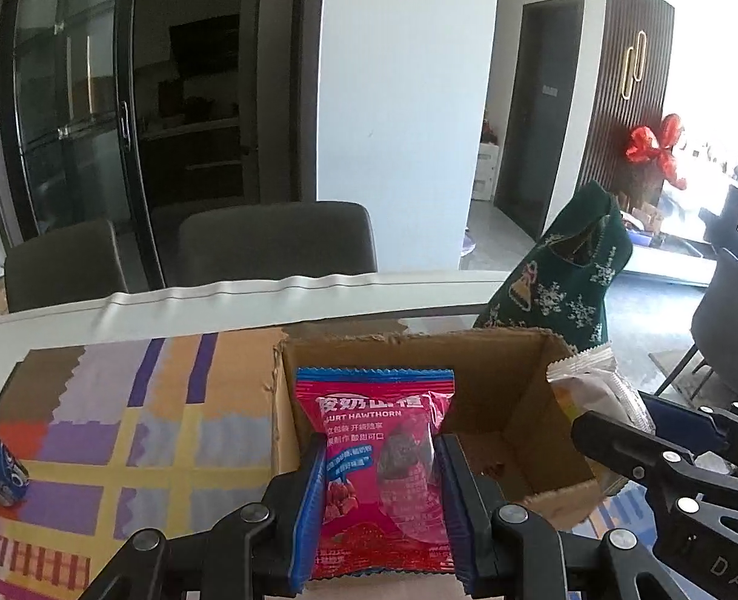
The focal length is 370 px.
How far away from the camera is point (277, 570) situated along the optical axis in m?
0.06

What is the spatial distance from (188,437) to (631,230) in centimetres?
252.7

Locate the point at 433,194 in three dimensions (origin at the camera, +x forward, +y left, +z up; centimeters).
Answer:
(137.8, -24.2, 41.0)

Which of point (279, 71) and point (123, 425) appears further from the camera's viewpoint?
point (279, 71)

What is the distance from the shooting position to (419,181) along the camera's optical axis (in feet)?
4.40

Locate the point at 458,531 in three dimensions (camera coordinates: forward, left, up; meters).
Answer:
(0.073, -0.021, -0.054)

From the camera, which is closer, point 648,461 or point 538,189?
point 648,461

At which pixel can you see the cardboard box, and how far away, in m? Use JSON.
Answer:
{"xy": [514, 399], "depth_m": 0.334}

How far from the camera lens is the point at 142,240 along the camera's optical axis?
1.35 m

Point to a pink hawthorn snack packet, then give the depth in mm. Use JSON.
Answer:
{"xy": [378, 471], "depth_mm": 97}

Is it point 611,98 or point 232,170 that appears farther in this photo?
point 232,170

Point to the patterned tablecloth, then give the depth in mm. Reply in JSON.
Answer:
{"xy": [84, 453], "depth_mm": 311}

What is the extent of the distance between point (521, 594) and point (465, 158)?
4.709 feet

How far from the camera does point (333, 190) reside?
4.299 ft

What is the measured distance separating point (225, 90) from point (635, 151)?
3256 millimetres

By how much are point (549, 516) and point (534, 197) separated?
130.98 inches

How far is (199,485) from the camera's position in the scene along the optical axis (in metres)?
0.30

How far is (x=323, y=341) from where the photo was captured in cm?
26.5

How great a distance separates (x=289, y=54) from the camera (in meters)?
1.11

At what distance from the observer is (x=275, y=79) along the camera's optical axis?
3.908 ft
